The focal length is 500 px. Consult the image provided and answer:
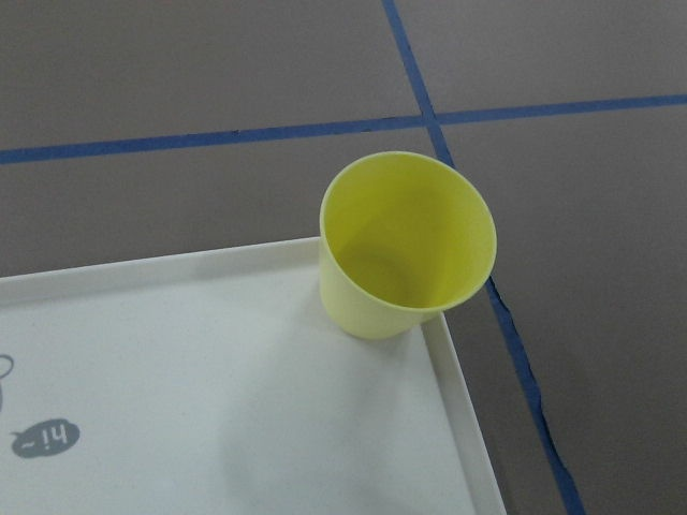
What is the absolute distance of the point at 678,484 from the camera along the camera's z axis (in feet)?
0.89

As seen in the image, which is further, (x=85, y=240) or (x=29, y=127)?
(x=29, y=127)

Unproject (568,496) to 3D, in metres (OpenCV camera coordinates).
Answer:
(0.117, 0.123, 0.259)

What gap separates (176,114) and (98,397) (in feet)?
0.57

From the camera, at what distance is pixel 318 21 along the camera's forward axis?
1.203ft

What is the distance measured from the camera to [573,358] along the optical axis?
0.955 ft

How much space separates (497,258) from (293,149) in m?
0.14

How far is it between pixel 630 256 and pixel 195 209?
27.8cm

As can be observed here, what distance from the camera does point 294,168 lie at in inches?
12.30

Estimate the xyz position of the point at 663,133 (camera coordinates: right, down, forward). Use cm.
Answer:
(24.4, -9.7, 37.9)

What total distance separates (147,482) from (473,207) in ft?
0.65

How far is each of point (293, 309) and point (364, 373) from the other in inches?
2.04

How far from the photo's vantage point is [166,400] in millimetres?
245

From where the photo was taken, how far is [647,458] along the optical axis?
0.899ft

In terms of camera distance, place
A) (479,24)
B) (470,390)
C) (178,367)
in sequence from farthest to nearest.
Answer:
(479,24) → (470,390) → (178,367)

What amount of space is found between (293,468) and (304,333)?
2.66 inches

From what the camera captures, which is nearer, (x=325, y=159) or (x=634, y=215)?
(x=325, y=159)

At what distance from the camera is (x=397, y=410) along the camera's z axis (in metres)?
0.26

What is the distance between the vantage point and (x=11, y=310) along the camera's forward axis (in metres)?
0.25

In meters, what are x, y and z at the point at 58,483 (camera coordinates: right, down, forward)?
(-0.129, 0.100, 0.223)

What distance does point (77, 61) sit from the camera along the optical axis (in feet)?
1.04

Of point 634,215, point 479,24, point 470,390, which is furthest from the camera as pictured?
point 479,24

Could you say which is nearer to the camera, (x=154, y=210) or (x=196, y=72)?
(x=154, y=210)
